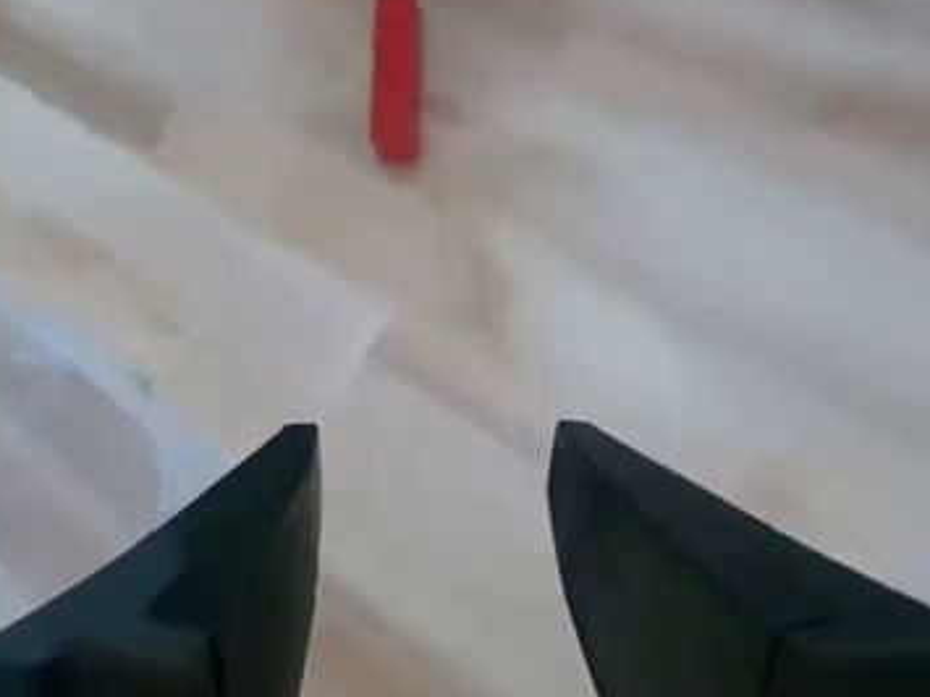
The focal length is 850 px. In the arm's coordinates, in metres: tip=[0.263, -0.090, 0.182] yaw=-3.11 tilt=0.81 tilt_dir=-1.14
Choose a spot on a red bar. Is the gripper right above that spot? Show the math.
Red bar: at (396, 69)
Spot straight below the gripper: (615, 576)
Gap right in the picture ~ -0.061 m
Gap up in the picture ~ 0.198 m
Picture right, in the arm's axes = (cos(yaw), sin(yaw)) = (cos(-3.11), sin(-3.11)) = (-1.000, -0.032)
Picture up, in the arm's axes = (-sin(yaw), cos(yaw)) = (0.032, -1.000)
Move = gap right * picture right + gap up * picture up = -0.061 * (-1.000, -0.032) + 0.198 * (0.032, -1.000) = (0.067, -0.196) m
New position = tip + move = (0.263, -0.090) + (0.067, -0.196) = (0.330, -0.286) m
Length of the move = sqrt(0.067**2 + (-0.196)**2) = 0.207 m
Lined up (within 0.02 m)? 0.207 >= 0.02, so no
